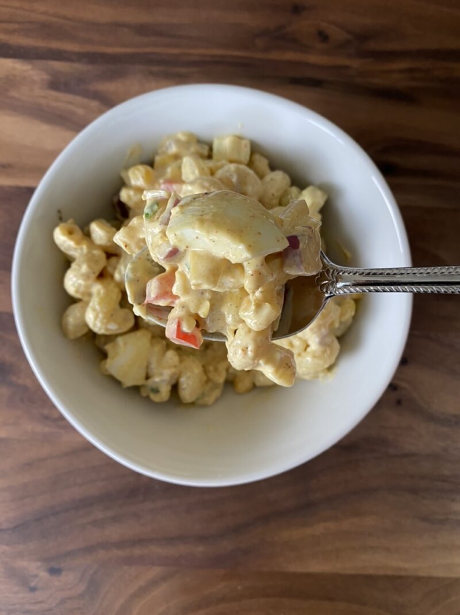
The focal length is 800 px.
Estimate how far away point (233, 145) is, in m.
0.315
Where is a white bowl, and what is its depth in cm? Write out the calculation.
Location: (233, 417)
Endpoints: (203, 484), (224, 88)
Size in pixels = sqrt((224 - 203)**2 + (484 - 88)**2) = 397 px
Physical size ~ 15.3 cm
Distance from the camera = focal length * physical size / size in pixels = 800 * 15.3 / 397 = 30.8 cm
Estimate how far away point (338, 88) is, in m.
0.341
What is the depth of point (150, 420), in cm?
31.9
